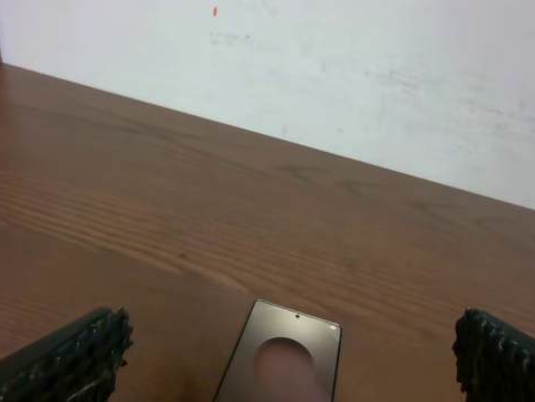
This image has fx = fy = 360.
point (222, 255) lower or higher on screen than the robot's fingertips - Higher.
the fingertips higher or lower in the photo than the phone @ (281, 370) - Higher.
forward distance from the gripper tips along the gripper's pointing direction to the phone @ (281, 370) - 108 mm.
